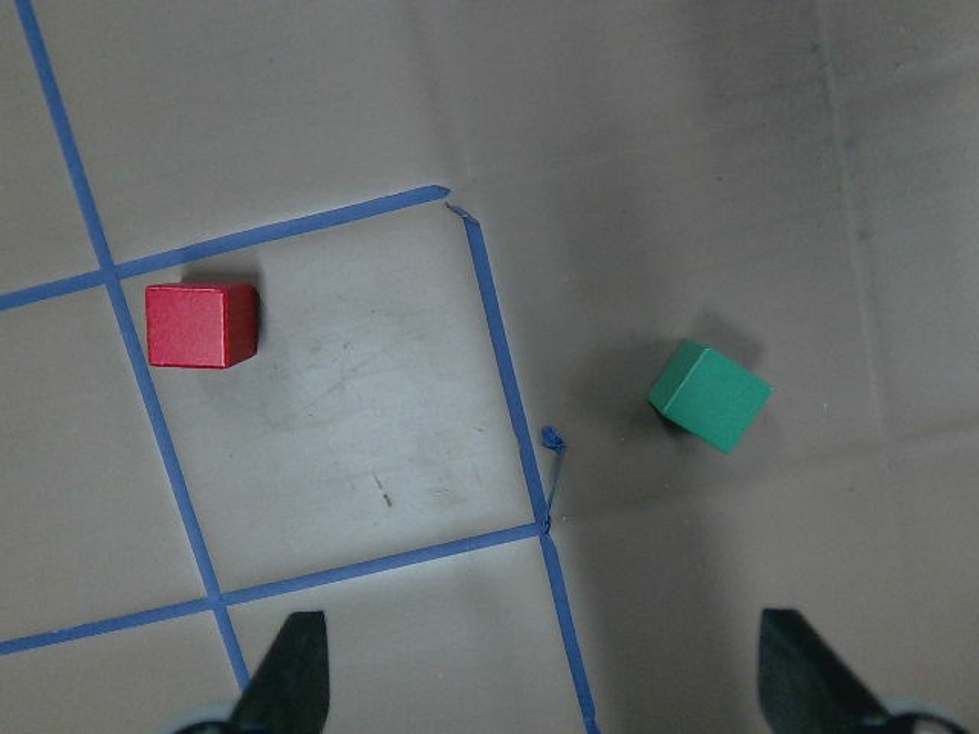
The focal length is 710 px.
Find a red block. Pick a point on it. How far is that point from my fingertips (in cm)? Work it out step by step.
Where the fingertips would meet: pixel (548, 624), depth ≈ 16.0 cm
Red block: pixel (202, 324), depth ≈ 42.2 cm
Ahead = object depth - fingertip depth = 42.2 - 16.0 = 26.2 cm
Right of the fingertips ≈ -18.5 cm
Down from the fingertips ≈ -8.4 cm
Straight-line distance = √(ahead² + right² + down²) = √(26.2² + (-18.5)² + (-8.4)²) = 33.2 cm
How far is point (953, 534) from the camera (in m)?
0.492
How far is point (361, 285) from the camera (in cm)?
46.7
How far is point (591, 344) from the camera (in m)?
0.472
